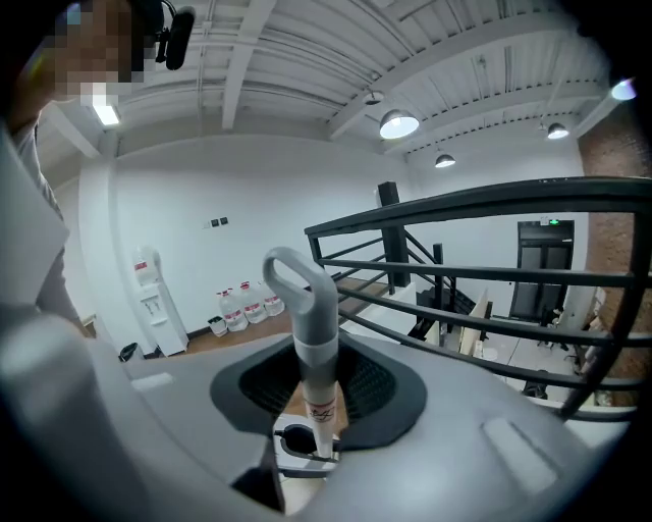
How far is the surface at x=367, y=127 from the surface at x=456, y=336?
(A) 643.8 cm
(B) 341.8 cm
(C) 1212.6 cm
A

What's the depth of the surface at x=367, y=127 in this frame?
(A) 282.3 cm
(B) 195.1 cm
A

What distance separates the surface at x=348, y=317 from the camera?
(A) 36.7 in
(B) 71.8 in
A

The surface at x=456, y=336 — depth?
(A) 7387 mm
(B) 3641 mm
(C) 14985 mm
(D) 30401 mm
B

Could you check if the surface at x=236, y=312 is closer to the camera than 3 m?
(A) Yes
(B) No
A

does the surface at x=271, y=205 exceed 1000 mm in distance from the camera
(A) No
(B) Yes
B

